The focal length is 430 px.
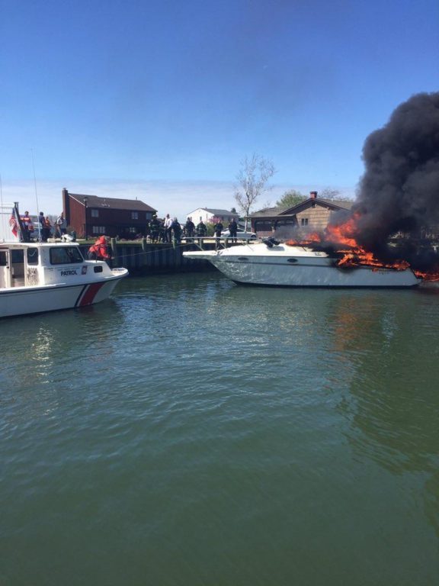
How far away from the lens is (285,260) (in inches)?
872

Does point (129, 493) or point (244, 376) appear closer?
point (129, 493)

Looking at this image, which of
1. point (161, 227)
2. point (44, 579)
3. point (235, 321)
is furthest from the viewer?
point (161, 227)

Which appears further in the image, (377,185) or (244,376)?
(377,185)

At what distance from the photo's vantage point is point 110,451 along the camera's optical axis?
627 cm

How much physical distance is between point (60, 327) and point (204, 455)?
30.1ft

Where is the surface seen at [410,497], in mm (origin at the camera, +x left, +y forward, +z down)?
(-2362, 5305, 2522)

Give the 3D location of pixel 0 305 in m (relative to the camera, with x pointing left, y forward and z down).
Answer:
(7.32, 14.33, 0.42)

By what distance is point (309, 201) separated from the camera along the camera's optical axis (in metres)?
40.1

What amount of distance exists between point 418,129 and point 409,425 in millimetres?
19352

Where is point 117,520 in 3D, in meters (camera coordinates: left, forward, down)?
(1.15, 4.86, 2.58)

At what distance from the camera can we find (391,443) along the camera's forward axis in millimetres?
6570

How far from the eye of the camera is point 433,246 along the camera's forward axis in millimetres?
24734

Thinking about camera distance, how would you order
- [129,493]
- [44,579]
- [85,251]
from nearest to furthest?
[44,579] < [129,493] < [85,251]

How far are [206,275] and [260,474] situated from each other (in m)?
24.1

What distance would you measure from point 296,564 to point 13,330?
38.6 feet

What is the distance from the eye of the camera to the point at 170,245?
100 feet

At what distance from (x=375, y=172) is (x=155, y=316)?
1525 centimetres

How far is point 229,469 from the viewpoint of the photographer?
5.80m

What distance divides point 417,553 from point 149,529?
283cm

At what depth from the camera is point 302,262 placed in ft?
72.7

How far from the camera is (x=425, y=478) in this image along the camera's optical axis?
5.71 metres

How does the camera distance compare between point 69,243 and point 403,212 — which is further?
point 403,212
